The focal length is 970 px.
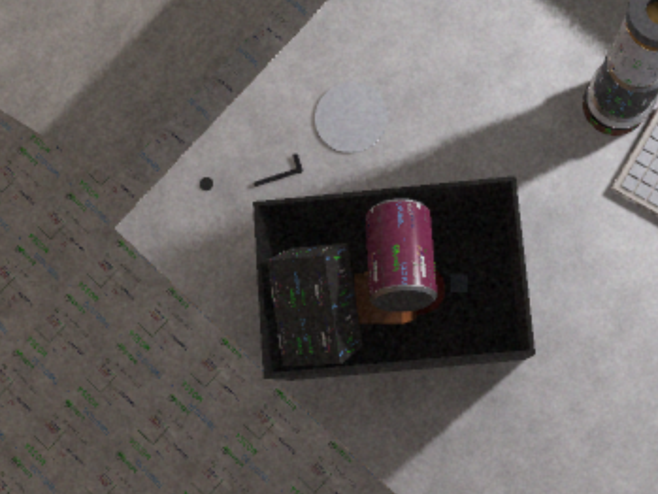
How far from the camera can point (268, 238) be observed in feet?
3.823

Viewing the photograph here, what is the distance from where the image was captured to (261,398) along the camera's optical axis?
198.5cm

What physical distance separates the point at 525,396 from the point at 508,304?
0.384 feet

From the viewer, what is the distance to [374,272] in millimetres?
1064

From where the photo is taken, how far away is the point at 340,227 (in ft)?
4.172

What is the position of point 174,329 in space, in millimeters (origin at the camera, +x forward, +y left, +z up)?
(2031, 316, -168)

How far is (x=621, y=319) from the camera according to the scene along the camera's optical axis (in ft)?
3.963

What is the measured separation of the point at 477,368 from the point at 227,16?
1.036m

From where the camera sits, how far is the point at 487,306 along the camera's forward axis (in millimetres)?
1230

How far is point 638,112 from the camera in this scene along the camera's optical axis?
1153 millimetres

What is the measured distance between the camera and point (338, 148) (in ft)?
4.222

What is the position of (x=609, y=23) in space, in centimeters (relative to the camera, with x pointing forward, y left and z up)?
(126.6, -37.3, 29.7)

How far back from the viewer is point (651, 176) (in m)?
1.212

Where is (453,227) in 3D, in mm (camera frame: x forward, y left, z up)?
(1251, -161, 26)
